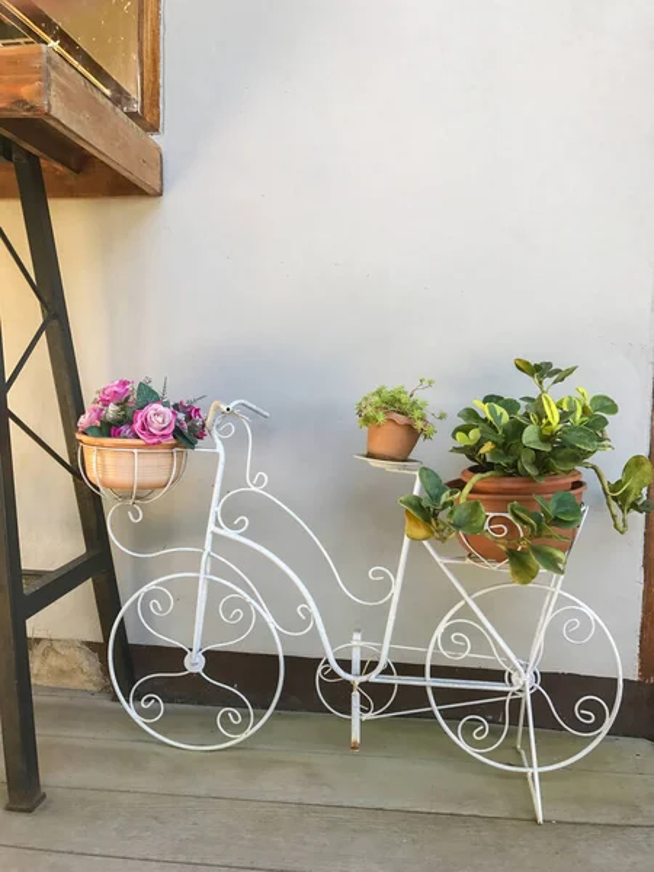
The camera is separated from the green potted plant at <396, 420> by 1627 mm.
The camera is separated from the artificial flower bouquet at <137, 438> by 1659 mm.
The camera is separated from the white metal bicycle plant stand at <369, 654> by 1922 mm.
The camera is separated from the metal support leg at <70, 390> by 1820 mm.
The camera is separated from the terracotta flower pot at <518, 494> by 1543 mm.
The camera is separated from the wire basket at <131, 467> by 1655 mm.
